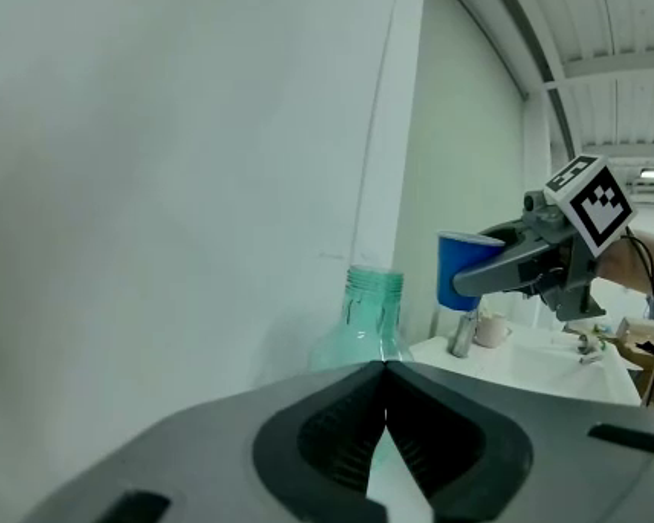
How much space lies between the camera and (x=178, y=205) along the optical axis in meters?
0.25

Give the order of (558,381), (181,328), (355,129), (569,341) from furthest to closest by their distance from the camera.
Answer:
1. (569,341)
2. (558,381)
3. (355,129)
4. (181,328)

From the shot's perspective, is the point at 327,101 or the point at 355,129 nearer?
the point at 327,101

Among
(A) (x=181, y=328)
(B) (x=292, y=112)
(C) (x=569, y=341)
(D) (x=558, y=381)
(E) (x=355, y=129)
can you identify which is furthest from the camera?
(C) (x=569, y=341)

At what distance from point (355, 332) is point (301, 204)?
0.19 m

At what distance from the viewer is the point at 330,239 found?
1.152ft

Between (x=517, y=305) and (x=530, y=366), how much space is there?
42.90 inches

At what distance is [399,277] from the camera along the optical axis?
0.24m

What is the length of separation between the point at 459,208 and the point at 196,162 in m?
0.85

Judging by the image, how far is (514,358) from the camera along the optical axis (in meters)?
0.58

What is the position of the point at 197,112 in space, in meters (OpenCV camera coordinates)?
(-0.163, -0.173, 0.241)

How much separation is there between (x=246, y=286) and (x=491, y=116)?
4.560ft

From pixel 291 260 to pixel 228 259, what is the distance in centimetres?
8.2

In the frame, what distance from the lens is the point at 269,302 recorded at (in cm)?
31.8

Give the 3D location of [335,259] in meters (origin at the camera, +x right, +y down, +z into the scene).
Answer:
(0.013, -0.003, 0.359)

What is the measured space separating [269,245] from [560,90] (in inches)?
103.91

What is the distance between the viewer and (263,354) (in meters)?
0.32

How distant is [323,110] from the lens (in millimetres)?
315

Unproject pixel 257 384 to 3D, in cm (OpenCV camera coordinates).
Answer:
(-10.5, 17.6, 31.8)

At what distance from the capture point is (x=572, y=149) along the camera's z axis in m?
1.67

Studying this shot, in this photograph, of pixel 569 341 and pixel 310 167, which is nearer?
pixel 310 167

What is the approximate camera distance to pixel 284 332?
0.33 metres

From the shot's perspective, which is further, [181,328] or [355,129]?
[355,129]
